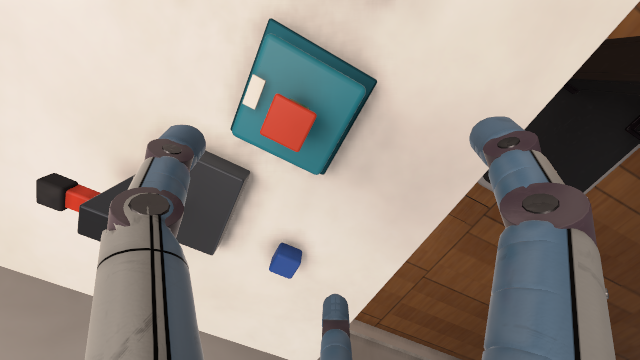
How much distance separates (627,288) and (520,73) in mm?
2161

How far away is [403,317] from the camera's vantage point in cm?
166.2

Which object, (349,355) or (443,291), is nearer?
(349,355)

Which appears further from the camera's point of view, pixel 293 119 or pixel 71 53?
pixel 71 53

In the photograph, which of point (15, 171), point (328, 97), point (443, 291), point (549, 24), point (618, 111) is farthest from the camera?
point (443, 291)

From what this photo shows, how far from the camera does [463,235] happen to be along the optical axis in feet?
4.434

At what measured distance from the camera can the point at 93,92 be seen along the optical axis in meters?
0.365

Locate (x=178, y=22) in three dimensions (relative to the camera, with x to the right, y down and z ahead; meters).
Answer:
(-0.191, -0.213, 0.323)

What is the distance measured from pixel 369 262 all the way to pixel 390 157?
231 mm

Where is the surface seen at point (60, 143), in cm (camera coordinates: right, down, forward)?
(-43.7, -6.2, 40.2)

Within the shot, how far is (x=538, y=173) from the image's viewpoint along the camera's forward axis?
0.232ft

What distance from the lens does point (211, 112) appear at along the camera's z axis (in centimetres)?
37.3

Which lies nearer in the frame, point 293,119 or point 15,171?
point 293,119

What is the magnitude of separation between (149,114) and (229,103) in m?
0.132

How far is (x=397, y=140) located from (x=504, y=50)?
0.590 feet

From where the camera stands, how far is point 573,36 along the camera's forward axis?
31.6 centimetres

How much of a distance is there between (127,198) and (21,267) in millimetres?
787

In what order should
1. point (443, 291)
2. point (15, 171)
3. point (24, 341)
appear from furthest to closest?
1. point (443, 291)
2. point (24, 341)
3. point (15, 171)

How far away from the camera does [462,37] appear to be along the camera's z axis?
0.320 m

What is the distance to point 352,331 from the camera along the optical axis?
1.603m

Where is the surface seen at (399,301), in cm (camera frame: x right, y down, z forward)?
(53.2, 81.3, 159.5)

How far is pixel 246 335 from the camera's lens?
0.610 meters

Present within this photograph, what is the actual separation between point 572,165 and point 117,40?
1.361 meters
